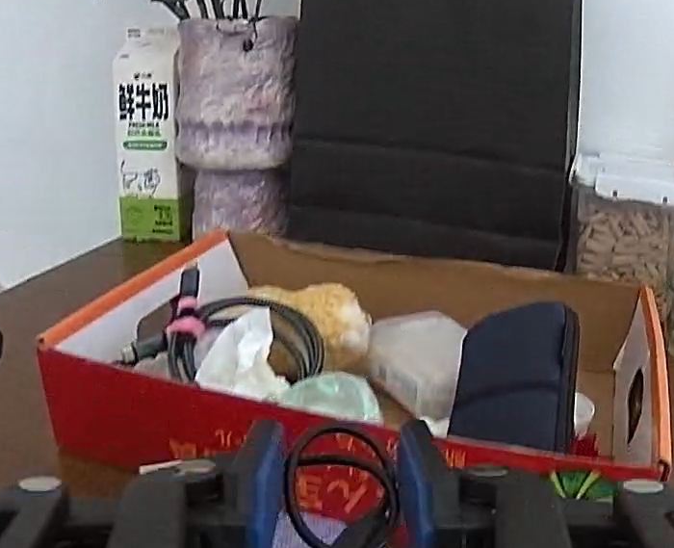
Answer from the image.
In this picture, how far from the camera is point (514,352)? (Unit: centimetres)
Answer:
roughly 37 centimetres
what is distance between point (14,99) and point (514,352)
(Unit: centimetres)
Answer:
roughly 84 centimetres
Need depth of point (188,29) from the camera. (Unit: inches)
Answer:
roughly 26 inches
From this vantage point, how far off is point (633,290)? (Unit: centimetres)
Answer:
roughly 47 centimetres
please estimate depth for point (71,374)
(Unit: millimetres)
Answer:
roughly 363 millimetres
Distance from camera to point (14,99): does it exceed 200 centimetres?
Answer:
no
